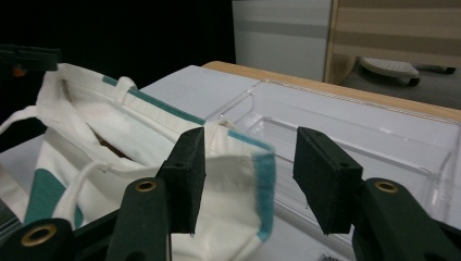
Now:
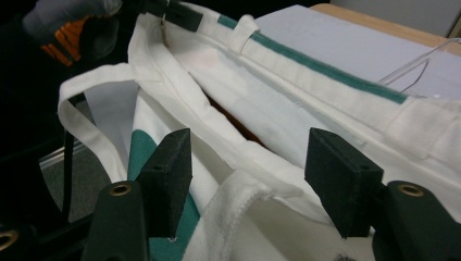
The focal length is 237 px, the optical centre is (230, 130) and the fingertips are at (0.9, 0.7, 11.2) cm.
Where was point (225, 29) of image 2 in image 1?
[109, 86]
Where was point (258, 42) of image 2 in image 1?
[133, 95]
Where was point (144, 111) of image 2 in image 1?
[45, 154]
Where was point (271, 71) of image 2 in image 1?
[143, 114]
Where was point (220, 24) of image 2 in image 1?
[105, 82]
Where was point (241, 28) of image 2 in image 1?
[121, 85]
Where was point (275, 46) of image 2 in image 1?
[145, 97]
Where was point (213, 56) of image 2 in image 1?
[104, 107]
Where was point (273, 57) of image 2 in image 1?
[144, 104]
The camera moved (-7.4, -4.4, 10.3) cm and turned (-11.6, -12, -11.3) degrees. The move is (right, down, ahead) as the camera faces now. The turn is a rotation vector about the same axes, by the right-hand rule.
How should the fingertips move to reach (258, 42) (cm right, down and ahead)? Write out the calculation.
Match in image 1: (133, 95)
Lens distortion: small
Corrected for the turn = (133, 95) rotated by (11.6, 12, 11.3) degrees = (196, 34)
Shift in x = 196 - 258 = -62 px
Pixels from centre = 196 - 230 = -34 px
Depth = (focal length × move right - pixels from centre × move ahead) / shift = (237 × (-7.4) - (-34) × 10.3) / (-62) = (-1753.8 - (-350.2)) / (-62) = -1403.6 / (-62) = 22.6 cm
Right of the camera = (x - centre x) × depth / focal length = (258 - 230) × 22.6 / 237 = 2.7 cm
Down from the camera = (y - centre y) × depth / focal length = (42 - 130) × 22.6 / 237 = -8.4 cm
Offset = (right, down, depth) - fingertips = (2.7, -8.4, 22.6) - (0.9, 0.7, 11.2) = (1.8, -9.1, 11.4) cm
Between the fingers? no
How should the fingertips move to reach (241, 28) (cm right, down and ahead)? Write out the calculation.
Match in image 1: (121, 85)
Lens distortion: small
Corrected for the turn = (121, 85) rotated by (11.6, 12, 11.3) degrees = (187, 21)
Shift in x = 187 - 241 = -54 px
Pixels from centre = 187 - 230 = -43 px
Depth = (focal length × move right - pixels from centre × move ahead) / shift = (237 × (-7.4) - (-43) × 10.3) / (-54) = (-1753.8 - (-442.9)) / (-54) = -1310.9 / (-54) = 24.3 cm
Right of the camera = (x - centre x) × depth / focal length = (241 - 230) × 24.3 / 237 = 1.1 cm
Down from the camera = (y - centre y) × depth / focal length = (28 - 130) × 24.3 / 237 = -10.5 cm
Offset = (right, down, depth) - fingertips = (1.1, -10.5, 24.3) - (0.9, 0.7, 11.2) = (0.2, -11.2, 13.1) cm
Between the fingers? no
